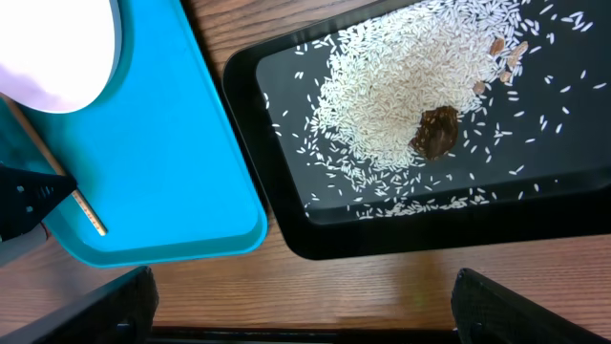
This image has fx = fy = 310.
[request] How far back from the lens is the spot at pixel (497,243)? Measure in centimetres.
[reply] Its depth is about 23.8 cm.
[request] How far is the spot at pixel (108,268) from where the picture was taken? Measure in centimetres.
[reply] Close to 39.8 cm.
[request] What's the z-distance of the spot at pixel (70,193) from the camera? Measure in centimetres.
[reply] Depth: 34.7 cm.
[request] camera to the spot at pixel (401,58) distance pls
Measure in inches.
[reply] 8.8 in, roughly.
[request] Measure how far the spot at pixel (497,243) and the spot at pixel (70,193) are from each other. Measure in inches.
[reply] They're about 16.9 in apart.
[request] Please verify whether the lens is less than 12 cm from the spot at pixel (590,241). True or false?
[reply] false
